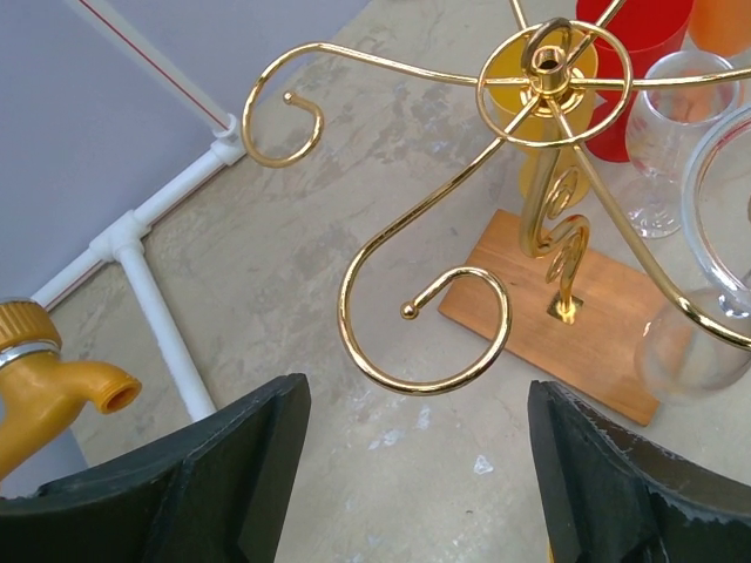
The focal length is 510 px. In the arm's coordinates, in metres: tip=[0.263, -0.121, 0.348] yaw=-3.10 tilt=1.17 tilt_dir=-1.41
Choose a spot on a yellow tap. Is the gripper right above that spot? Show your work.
Yellow tap: pixel (4, 339)
Where the gripper would land: (529, 422)
Error right in the picture ≈ -0.206 m
Error up in the picture ≈ 0.025 m
Picture right, in the arm's axes = (cos(yaw), sin(yaw)) = (cos(-3.10), sin(-3.10)) = (-0.999, -0.042)
Picture up, in the arm's axes = (-sin(yaw), cos(yaw)) = (0.042, -0.999)
Move = error right × picture right + error up × picture up = -0.206 × (-0.999, -0.042) + 0.025 × (0.042, -0.999) = (0.207, -0.016) m
Goal = tip + move = (0.263, -0.121) + (0.207, -0.016) = (0.470, -0.137) m
Length of the move = √(0.207² + (-0.016)²) = 0.208 m
Lined up (within 0.02 m)? 0.208 ≥ 0.02, so no
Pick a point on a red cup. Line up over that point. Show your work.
Red cup: pixel (660, 40)
Where the gripper would land: (529, 422)
Error right in the picture ≈ 0.126 m
Error up in the picture ≈ 0.268 m
Picture right, in the arm's axes = (cos(yaw), sin(yaw)) = (cos(-3.10), sin(-3.10)) = (-0.999, -0.042)
Picture up, in the arm's axes = (-sin(yaw), cos(yaw)) = (0.042, -0.999)
Move = error right × picture right + error up × picture up = 0.126 × (-0.999, -0.042) + 0.268 × (0.042, -0.999) = (-0.115, -0.273) m
Goal = tip + move = (0.263, -0.121) + (-0.115, -0.273) = (0.148, -0.394) m
Length of the move = √((-0.115)² + (-0.273)²) = 0.296 m
Already lined up (within 0.02 m)? 0.296 ≥ 0.02, so no
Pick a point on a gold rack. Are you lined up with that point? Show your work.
Gold rack: pixel (549, 82)
Where the gripper would land: (529, 422)
Error right in the picture ≈ 0.045 m
Error up in the picture ≈ 0.102 m
Picture right, in the arm's axes = (cos(yaw), sin(yaw)) = (cos(-3.10), sin(-3.10)) = (-0.999, -0.042)
Picture up, in the arm's axes = (-sin(yaw), cos(yaw)) = (0.042, -0.999)
Move = error right × picture right + error up × picture up = 0.045 × (-0.999, -0.042) + 0.102 × (0.042, -0.999) = (-0.041, -0.104) m
Goal = tip + move = (0.263, -0.121) + (-0.041, -0.104) = (0.222, -0.225) m
Length of the move = √((-0.041)² + (-0.104)²) = 0.112 m
Lined up (within 0.02 m)? 0.112 ≥ 0.02, so no
